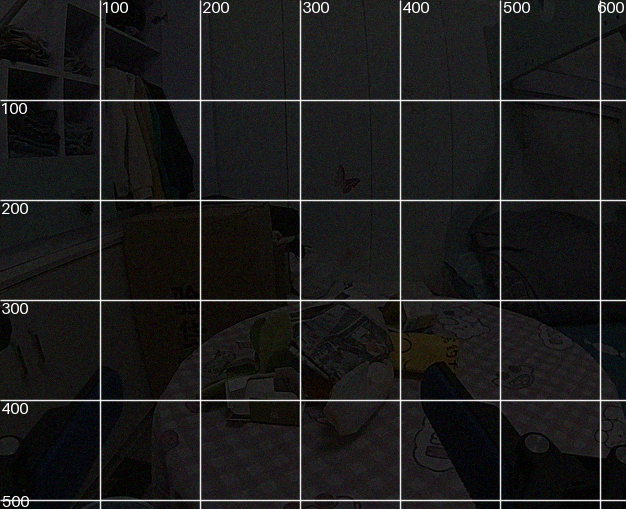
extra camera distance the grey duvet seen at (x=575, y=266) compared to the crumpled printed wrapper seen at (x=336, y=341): 669 mm
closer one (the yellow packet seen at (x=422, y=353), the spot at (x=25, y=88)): the yellow packet seen at (x=422, y=353)
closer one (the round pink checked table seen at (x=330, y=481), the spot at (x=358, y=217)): the round pink checked table seen at (x=330, y=481)
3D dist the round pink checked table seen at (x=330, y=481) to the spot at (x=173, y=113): 1726 mm
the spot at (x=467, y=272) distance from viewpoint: 1544 mm
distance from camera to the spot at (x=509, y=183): 1633 mm
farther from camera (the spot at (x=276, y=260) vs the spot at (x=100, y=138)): the spot at (x=276, y=260)
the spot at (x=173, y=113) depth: 1592 mm
